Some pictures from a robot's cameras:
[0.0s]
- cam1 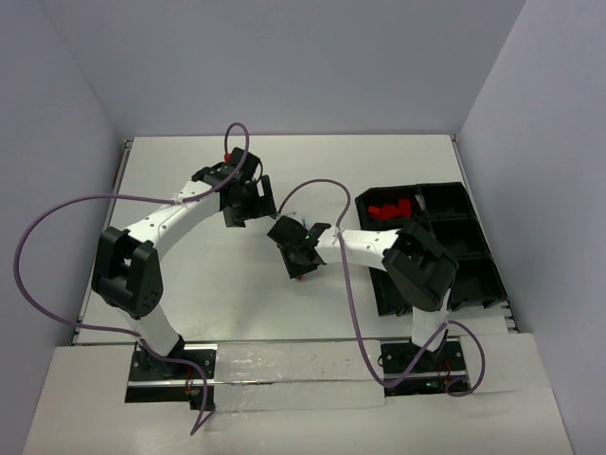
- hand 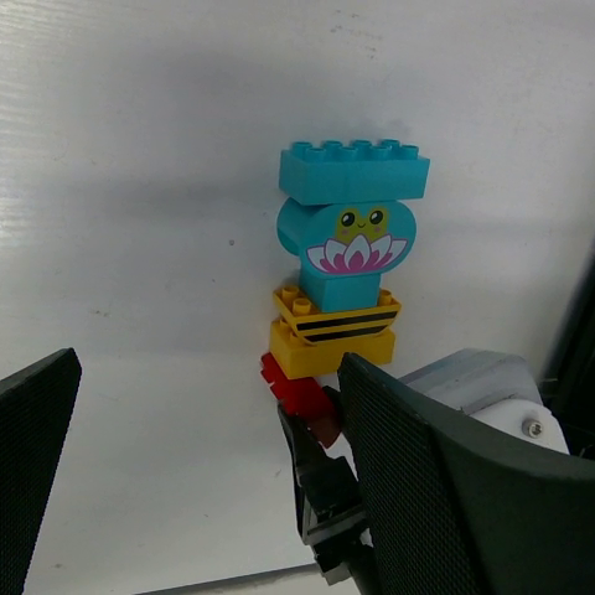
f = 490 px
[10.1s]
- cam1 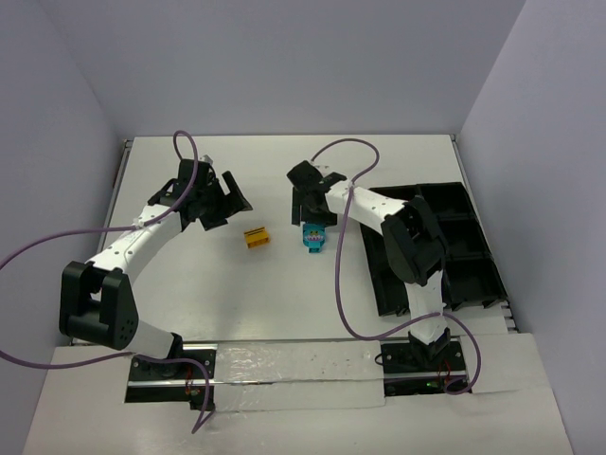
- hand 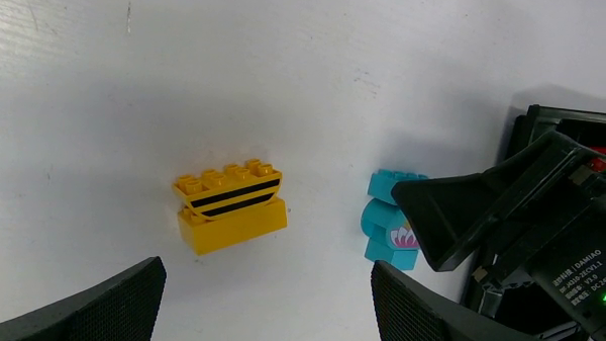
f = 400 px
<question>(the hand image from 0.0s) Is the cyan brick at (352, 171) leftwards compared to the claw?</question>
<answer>No.</answer>
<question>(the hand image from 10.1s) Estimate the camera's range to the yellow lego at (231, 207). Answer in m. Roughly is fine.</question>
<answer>0.24 meters.</answer>
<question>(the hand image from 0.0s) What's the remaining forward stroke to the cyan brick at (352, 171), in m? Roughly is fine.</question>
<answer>0.10 meters.</answer>
